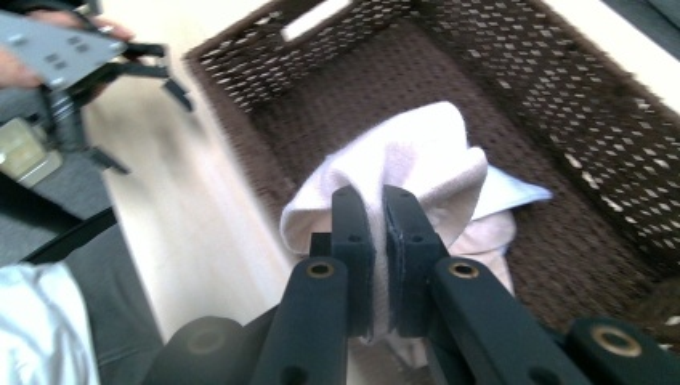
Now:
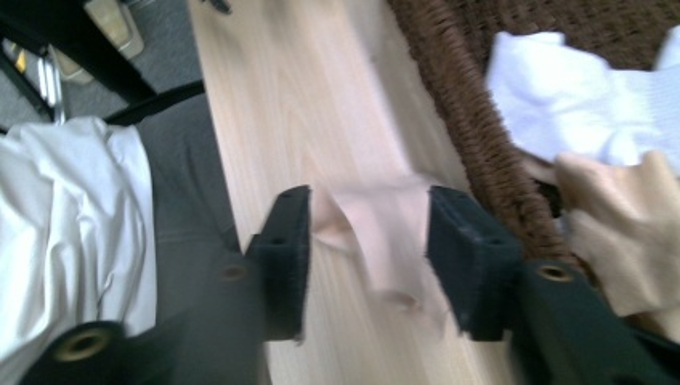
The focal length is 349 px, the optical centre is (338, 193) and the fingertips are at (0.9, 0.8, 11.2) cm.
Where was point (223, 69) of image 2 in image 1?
[135, 209]
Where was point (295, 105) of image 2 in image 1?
[197, 229]
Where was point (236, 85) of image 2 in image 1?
[147, 220]
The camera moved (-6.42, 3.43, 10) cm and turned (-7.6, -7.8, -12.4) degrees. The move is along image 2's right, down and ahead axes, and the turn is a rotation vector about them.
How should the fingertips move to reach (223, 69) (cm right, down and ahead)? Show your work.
Same point in image 1: (135, 209)
Lens distortion: small
With the camera's turn undone = (135, 209) rotated by (7.6, 7.8, 12.4) degrees = (198, 127)
Parallax in y = 127 - 69 = 58 px
Pixels from centre = 127 - 193 = -66 px
Depth = (focal length · move down - pixels from centre · move ahead) / parallax = (349 · 3.43 - (-66) · 10) / 58 = (1197.07 - (-660)) / 58 = 1857.07 / 58 = 32.0 cm
Right of the camera = (x - centre x) · depth / focal length = (223 - 338) · 32.0 / 349 = -10.5 cm
Down from the camera = (y - centre y) · depth / focal length = (69 - 193) · 32.0 / 349 = -11.4 cm
From the fingertips = (right, down, depth) - fingertips = (-10.5, -11.4, 32.0) - (0.9, 0.8, 11.2) = (-11.4, -12.2, 20.8) cm
Between the fingers? no
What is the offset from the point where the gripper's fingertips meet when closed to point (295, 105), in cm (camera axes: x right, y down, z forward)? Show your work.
Same point in image 1: (197, 229)
Lens distortion: small
With the camera's turn undone = (197, 229) rotated by (7.6, 7.8, 12.4) degrees = (250, 158)
Parallax in y = 158 - 105 = 53 px
Pixels from centre = 158 - 193 = -35 px
Depth = (focal length · move down - pixels from centre · move ahead) / parallax = (349 · 3.43 - (-35) · 10) / 53 = (1197.07 - (-350)) / 53 = 1547.07 / 53 = 29.2 cm
Right of the camera = (x - centre x) · depth / focal length = (295 - 338) · 29.2 / 349 = -3.6 cm
Down from the camera = (y - centre y) · depth / focal length = (105 - 193) · 29.2 / 349 = -7.4 cm
From the fingertips = (right, down, depth) - fingertips = (-3.6, -7.4, 29.2) - (0.9, 0.8, 11.2) = (-4.5, -8.2, 18.0) cm
Between the fingers? no
